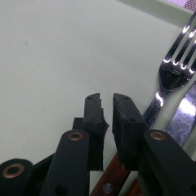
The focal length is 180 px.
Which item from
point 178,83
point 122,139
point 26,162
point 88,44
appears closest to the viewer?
point 26,162

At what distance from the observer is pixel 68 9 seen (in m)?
0.174

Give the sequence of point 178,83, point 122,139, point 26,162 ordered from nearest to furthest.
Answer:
point 26,162
point 122,139
point 178,83

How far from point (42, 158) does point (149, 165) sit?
0.093 m

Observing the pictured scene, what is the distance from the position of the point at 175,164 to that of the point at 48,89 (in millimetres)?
119

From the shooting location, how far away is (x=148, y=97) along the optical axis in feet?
0.443

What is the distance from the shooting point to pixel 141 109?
133 millimetres

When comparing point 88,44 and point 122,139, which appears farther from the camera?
point 88,44

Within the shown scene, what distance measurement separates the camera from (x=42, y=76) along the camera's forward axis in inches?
6.14

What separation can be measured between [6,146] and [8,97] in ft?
0.140

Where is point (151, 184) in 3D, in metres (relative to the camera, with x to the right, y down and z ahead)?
(0.020, 0.032, 0.067)

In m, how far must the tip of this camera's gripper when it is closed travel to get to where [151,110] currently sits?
0.038

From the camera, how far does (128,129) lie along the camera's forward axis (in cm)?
7.7

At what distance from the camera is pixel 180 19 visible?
14.3 cm

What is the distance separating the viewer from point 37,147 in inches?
5.41

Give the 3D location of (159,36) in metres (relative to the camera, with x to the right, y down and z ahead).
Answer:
(0.051, -0.051, 0.148)

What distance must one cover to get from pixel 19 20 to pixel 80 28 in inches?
2.69

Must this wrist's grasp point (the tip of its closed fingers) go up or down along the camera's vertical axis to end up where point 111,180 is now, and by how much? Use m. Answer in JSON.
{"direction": "down", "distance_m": 0.045}

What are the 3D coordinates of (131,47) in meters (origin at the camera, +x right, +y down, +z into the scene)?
(0.028, -0.042, 0.150)

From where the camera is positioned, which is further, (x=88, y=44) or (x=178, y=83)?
(x=88, y=44)

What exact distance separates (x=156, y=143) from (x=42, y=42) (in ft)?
0.468

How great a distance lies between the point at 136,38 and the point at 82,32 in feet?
0.159

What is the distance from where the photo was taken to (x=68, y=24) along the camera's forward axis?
0.168m

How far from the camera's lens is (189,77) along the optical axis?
13.2cm

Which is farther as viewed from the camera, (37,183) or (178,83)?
(178,83)

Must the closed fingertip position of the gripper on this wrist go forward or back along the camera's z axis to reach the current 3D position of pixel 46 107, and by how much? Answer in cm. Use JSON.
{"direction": "forward", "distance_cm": 3.4}

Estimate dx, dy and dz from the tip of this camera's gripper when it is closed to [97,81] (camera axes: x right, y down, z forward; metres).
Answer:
(-0.005, -0.020, 0.033)
